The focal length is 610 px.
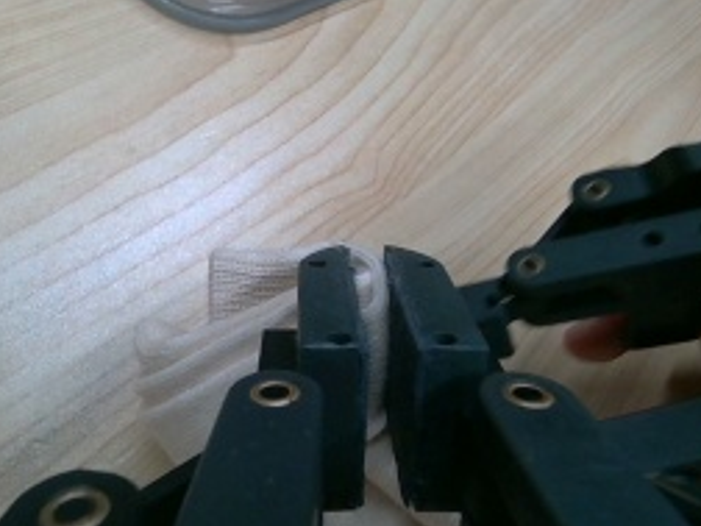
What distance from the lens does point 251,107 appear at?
18.8 centimetres

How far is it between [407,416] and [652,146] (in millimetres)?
233

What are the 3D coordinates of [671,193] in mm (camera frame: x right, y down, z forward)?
(67, -15, 131)

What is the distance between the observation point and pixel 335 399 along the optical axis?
7.5 cm

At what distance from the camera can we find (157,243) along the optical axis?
0.15 meters

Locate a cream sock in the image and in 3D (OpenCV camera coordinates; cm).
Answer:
[254, 276], at (-1.9, 0.3, 11.7)

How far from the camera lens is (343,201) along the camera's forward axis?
0.18 metres

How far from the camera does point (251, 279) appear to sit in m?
0.12

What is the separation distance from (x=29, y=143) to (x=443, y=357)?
0.13m

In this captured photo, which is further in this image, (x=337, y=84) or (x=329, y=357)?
(x=337, y=84)

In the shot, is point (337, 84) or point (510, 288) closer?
point (510, 288)

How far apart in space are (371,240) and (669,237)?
0.08m

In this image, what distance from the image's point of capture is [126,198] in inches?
6.06

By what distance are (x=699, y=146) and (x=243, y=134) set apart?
0.12 m

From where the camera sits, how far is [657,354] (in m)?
0.20

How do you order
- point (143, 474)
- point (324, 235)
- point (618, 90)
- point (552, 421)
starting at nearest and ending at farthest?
point (552, 421)
point (143, 474)
point (324, 235)
point (618, 90)

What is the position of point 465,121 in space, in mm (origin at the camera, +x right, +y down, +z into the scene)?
(42, -52, 226)

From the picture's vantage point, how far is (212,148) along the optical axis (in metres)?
0.17
